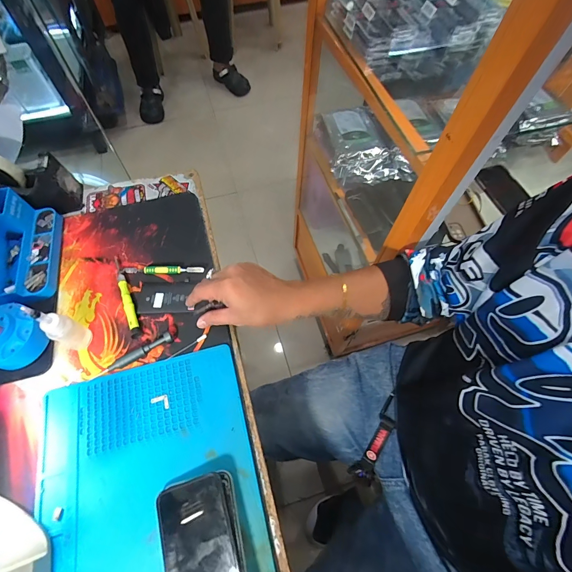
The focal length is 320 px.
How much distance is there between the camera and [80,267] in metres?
0.47

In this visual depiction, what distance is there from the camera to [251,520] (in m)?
0.34

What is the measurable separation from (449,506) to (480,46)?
0.68 m

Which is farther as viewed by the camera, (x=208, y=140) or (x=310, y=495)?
(x=208, y=140)

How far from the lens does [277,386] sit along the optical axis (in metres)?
0.58

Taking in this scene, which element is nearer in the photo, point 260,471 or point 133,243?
point 260,471

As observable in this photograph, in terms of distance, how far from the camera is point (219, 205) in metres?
1.27

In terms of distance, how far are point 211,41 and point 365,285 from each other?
5.910 ft

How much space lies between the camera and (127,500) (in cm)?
34.9

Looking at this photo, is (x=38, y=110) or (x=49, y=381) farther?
(x=38, y=110)

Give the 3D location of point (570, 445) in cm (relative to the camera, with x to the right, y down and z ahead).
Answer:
(20.1, 11.2, 23.4)

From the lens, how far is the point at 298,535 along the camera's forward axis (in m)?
0.91

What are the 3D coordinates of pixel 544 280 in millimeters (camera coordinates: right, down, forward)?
(197, -5, 248)

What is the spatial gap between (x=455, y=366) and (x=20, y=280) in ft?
1.89

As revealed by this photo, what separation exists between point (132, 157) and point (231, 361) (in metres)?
1.64

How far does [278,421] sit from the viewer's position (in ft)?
1.74

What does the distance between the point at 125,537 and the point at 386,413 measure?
14.81 inches

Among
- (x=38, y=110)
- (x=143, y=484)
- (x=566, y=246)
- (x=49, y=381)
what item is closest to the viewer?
(x=566, y=246)

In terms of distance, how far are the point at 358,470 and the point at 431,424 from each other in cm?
20.8

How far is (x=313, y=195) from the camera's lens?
2.991 feet

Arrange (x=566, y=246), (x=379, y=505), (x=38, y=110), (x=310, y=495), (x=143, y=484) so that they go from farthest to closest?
(x=38, y=110), (x=310, y=495), (x=379, y=505), (x=143, y=484), (x=566, y=246)

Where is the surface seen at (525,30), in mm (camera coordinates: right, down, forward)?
(179, -191, 236)

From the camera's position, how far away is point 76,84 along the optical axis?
1338mm
